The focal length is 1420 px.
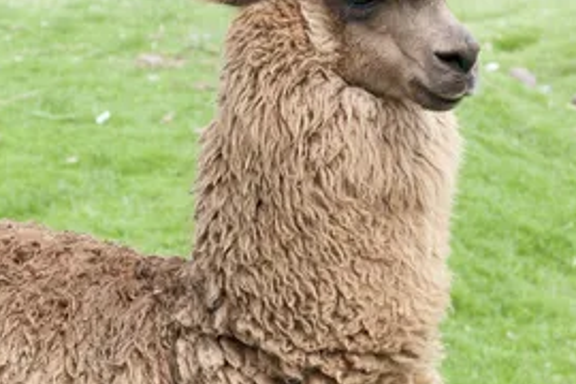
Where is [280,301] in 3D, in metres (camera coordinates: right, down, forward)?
(-0.02, 0.23, 2.93)

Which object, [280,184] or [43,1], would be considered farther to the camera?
[43,1]

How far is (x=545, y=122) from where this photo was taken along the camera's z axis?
9974 millimetres

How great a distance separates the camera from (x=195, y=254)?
10.0 ft

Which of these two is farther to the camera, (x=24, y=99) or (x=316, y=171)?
(x=24, y=99)

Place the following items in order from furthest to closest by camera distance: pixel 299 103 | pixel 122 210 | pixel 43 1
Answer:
pixel 43 1 → pixel 122 210 → pixel 299 103

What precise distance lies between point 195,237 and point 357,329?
423mm

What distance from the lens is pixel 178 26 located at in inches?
424

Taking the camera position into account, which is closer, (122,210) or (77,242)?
(77,242)

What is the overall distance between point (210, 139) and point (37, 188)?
496cm

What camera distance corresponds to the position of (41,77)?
9753mm

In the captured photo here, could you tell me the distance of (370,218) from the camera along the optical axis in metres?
2.91

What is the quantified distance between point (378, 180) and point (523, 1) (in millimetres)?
11885

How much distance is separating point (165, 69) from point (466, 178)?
2.33 m

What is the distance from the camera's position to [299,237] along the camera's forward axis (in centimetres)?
293

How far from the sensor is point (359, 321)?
2.91 metres

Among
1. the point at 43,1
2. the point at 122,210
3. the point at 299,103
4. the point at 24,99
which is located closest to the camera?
the point at 299,103

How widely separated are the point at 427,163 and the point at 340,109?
0.22 meters

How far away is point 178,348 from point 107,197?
4.93 m

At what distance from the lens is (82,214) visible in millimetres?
7550

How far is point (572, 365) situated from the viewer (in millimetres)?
6944

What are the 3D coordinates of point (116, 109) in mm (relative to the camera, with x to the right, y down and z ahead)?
(-1092, -521, 9064)

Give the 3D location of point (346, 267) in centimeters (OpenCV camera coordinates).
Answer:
(12, 16, 291)
